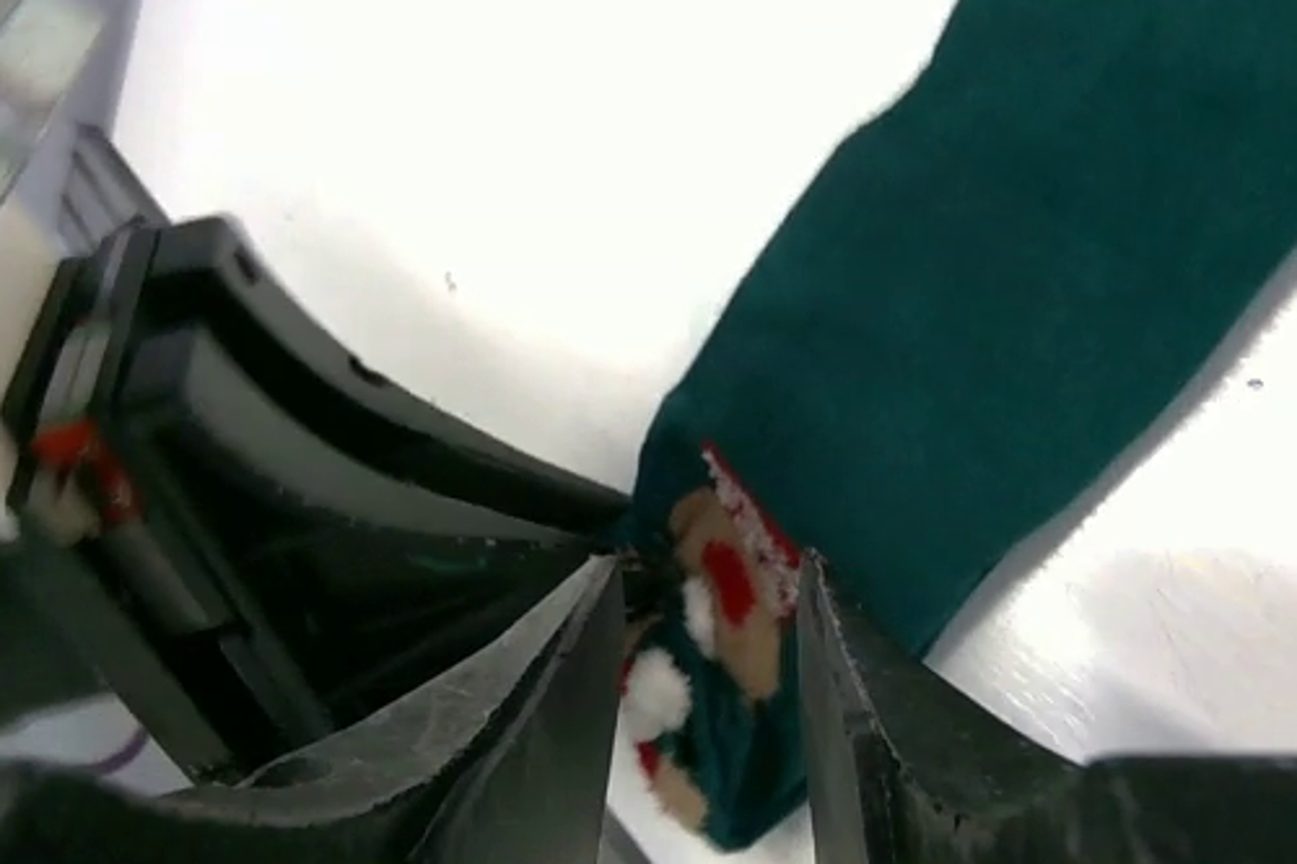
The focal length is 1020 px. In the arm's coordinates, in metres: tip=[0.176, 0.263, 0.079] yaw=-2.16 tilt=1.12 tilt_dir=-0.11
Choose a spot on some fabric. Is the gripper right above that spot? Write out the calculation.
Fabric: pixel (1202, 24)
Spot straight below the gripper: (945, 568)
Error right in the image ~ 0.050 m
Error up in the image ~ 0.089 m
Image right, in the arm's axes = (cos(yaw), sin(yaw)) = (cos(-2.16), sin(-2.16)) = (-0.556, -0.831)
Image up, in the arm's axes = (-sin(yaw), cos(yaw)) = (0.831, -0.556)
Move = error right * image right + error up * image up = 0.050 * (-0.556, -0.831) + 0.089 * (0.831, -0.556) = (0.046, -0.091) m
Target = tip + move = (0.176, 0.263) + (0.046, -0.091) = (0.222, 0.172) m
Length of the move = sqrt(0.046**2 + (-0.091)**2) = 0.102 m
Lined up (within 0.02 m)? 0.102 >= 0.02, so no
